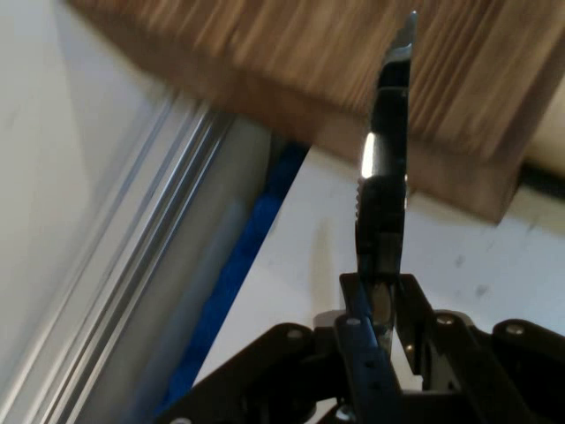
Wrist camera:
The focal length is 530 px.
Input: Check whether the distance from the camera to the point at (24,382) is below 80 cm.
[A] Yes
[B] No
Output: A
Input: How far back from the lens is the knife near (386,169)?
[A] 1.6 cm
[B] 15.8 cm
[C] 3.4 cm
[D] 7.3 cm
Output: B
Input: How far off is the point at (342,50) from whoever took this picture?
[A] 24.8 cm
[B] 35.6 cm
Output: B
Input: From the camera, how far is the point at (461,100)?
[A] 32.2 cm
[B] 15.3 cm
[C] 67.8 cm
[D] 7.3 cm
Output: A
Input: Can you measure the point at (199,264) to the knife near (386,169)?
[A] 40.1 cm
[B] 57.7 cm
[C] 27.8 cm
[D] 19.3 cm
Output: B
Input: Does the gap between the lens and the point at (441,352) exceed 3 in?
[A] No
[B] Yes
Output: B
